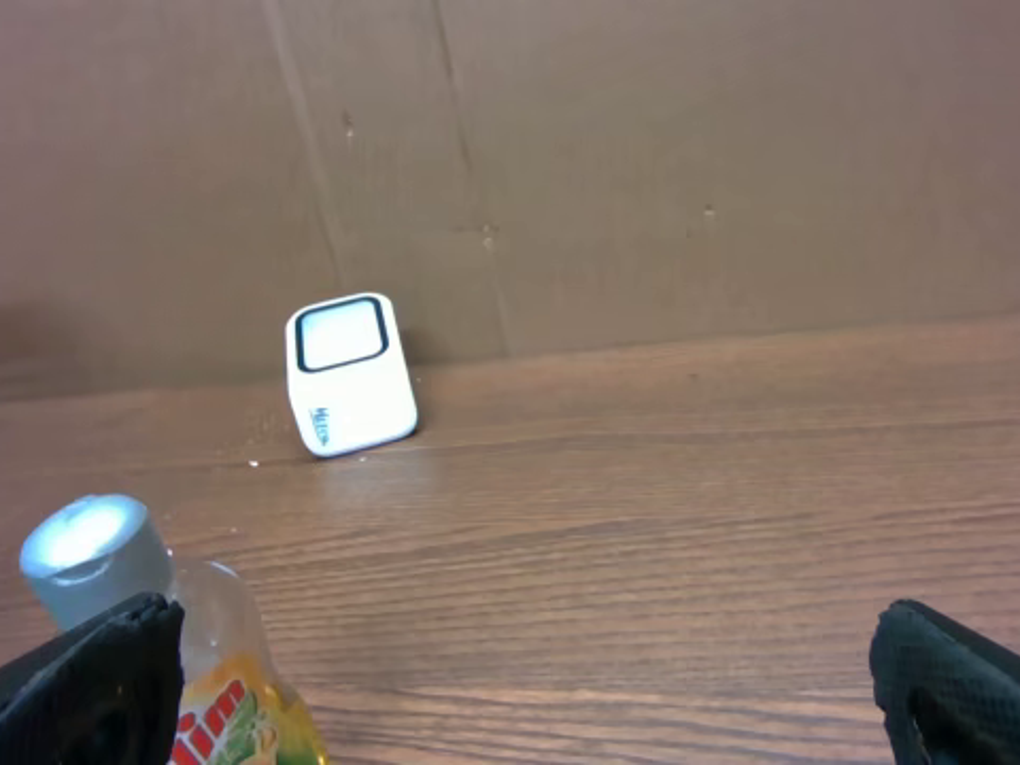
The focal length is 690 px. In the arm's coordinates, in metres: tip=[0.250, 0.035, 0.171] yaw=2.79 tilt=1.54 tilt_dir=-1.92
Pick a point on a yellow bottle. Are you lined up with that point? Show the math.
Yellow bottle: pixel (94, 553)
Where the gripper would land if lowered vertically: below the image
Offset right in the image ≈ -0.123 m
Offset up in the image ≈ 0.069 m
Image right, in the arm's axes = (cos(yaw), sin(yaw)) = (cos(2.79), sin(2.79)) = (-0.939, 0.344)
Image up, in the arm's axes = (-sin(yaw), cos(yaw)) = (-0.344, -0.939)
Move = offset right × image right + offset up × image up = -0.123 × (-0.939, 0.344) + 0.069 × (-0.344, -0.939) = (0.092, -0.107) m
Target = tip + move = (0.250, 0.035) + (0.092, -0.107) = (0.342, -0.072) m
Distance to move = √(0.092² + (-0.107)²) = 0.141 m
Lined up (within 0.02 m)? 0.141 ≥ 0.02, so no
